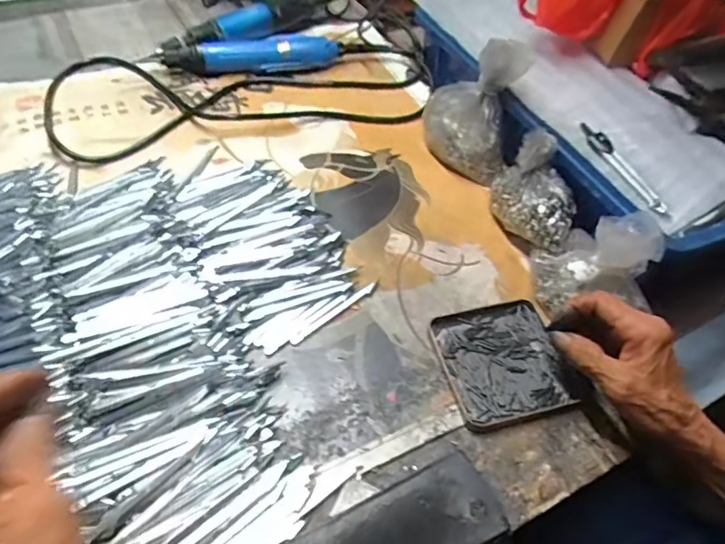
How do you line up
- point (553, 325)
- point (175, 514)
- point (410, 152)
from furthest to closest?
point (410, 152) > point (553, 325) > point (175, 514)

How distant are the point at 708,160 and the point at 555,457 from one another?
0.922ft

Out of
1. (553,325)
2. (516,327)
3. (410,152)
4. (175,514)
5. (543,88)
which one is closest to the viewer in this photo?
(175,514)

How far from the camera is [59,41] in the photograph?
2.316ft

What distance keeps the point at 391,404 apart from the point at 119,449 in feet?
0.604

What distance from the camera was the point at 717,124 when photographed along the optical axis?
457 mm

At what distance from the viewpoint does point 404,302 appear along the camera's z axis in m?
0.451

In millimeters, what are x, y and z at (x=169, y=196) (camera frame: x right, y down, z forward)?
(-184, -72, 495)

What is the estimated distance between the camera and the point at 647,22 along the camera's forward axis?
45.4 cm

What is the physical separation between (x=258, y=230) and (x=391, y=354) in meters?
0.161

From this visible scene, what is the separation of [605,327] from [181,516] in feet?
1.004

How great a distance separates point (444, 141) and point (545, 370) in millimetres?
265

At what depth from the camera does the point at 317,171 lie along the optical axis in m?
0.553

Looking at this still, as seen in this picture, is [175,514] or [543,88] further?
[543,88]

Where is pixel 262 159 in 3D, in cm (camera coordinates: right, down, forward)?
(-10.7, -12.1, 56.0)

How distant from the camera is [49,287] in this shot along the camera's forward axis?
1.278ft

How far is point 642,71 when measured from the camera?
492 mm

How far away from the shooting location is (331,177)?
1.790ft

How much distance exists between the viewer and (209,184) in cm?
52.0

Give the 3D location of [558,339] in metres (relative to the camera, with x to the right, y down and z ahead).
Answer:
(0.144, 0.049, 0.384)

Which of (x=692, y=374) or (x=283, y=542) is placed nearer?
(x=283, y=542)

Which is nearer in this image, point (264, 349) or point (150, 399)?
point (150, 399)

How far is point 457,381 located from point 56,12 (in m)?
0.773
